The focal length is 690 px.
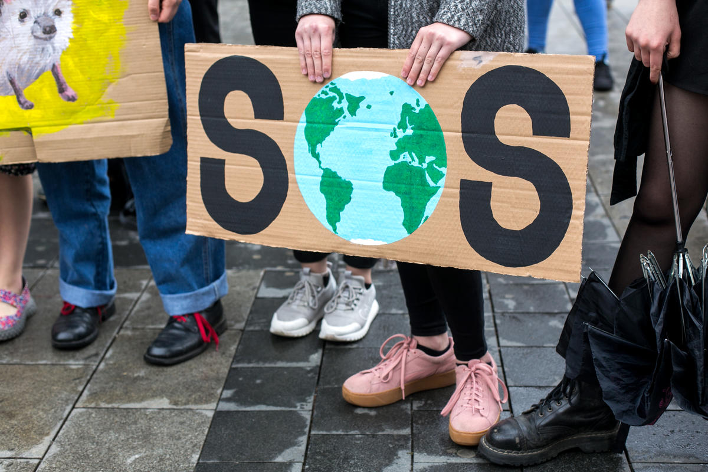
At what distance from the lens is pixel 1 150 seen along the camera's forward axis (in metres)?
2.17

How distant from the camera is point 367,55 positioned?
5.61 ft

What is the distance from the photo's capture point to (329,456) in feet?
6.55

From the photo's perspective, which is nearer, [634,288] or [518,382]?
[634,288]

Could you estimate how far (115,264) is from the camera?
3.27 metres

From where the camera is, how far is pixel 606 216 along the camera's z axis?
350 cm

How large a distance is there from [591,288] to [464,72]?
0.63 metres

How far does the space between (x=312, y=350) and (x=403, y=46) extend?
47.9 inches

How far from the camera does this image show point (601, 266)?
3043 millimetres

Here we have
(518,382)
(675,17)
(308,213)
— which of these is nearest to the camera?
(675,17)

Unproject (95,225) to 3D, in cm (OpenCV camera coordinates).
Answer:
(-99, -4, 265)

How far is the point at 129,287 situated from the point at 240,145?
4.67 ft

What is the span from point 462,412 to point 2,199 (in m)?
1.88

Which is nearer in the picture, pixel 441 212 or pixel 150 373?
pixel 441 212

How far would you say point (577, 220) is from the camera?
165 centimetres

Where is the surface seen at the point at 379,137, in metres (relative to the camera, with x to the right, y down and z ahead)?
(0.06, -0.25, 1.75)

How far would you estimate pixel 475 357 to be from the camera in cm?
209

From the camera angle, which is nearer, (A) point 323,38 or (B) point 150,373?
(A) point 323,38

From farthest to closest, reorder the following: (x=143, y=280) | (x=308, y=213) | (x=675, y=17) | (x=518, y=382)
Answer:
1. (x=143, y=280)
2. (x=518, y=382)
3. (x=308, y=213)
4. (x=675, y=17)

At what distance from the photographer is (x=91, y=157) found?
218cm

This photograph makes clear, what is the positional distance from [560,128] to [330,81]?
57cm

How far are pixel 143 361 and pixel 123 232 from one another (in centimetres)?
127

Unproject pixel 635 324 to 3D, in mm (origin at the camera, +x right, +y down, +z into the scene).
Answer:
(669, 211, 1647)
